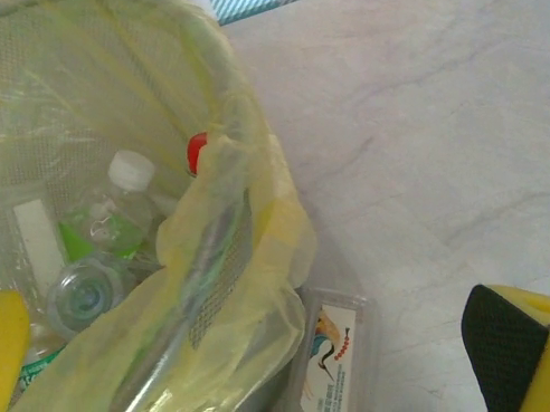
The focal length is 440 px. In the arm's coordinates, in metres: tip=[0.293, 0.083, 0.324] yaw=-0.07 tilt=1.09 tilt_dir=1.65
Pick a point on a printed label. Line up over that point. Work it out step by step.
Printed label: at (326, 384)
Going straight down, the gripper lands at: (360, 408)
Offset right in the picture ≈ -0.017 m
Offset up in the picture ≈ 0.011 m
Picture right, in the arm's axes = (cos(yaw), sin(yaw)) = (cos(-0.07), sin(-0.07)) = (0.998, -0.070)
Picture up, in the arm's axes = (-sin(yaw), cos(yaw)) = (0.070, 0.998)
Move = offset right × picture right + offset up × picture up = -0.017 × (0.998, -0.070) + 0.011 × (0.070, 0.998) = (-0.016, 0.012) m
New position = tip + move = (0.293, 0.083) + (-0.016, 0.012) = (0.277, 0.095) m
Length of the move = √((-0.016)² + 0.012²) = 0.02000 m
Lined up already (within 0.02 m)? 0.02000 ≥ 0.02, so no
